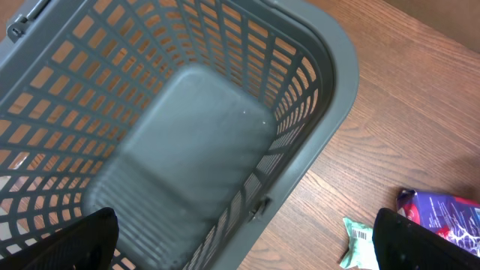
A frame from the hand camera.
To get my fingers lined up with the teal packet located at (361, 257), which way and how far do I move sideways? Roughly is fine.
Answer: right 21 cm
Along the viewing direction, how far away is the grey basket located at (245, 62)? Roughly is fine.
Answer: approximately 35 cm
In 3D, how far are the fingertips from the purple packet located at (445, 213)? Roughly is fine.
Answer: approximately 44 cm
Tell me whether the jaws would still fall short of the teal packet located at (361, 257) once pushed 10 cm along their axis. Answer yes or no.
Answer: yes
